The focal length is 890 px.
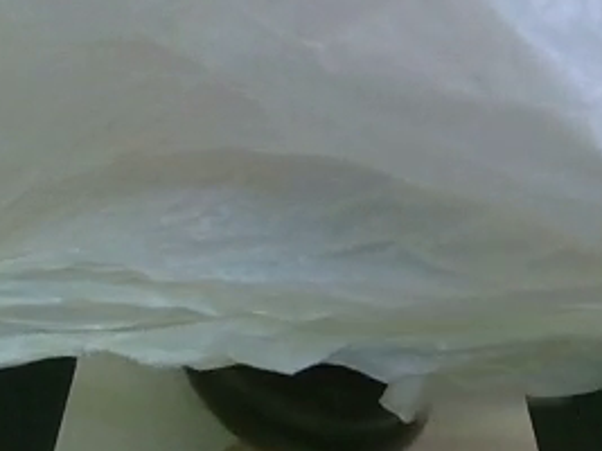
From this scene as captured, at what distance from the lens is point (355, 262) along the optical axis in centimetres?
9.4

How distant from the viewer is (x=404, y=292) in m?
0.092

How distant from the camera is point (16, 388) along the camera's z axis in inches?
4.75

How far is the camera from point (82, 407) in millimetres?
176

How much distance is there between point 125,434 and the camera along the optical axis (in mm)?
178

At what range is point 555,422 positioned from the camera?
12.5cm
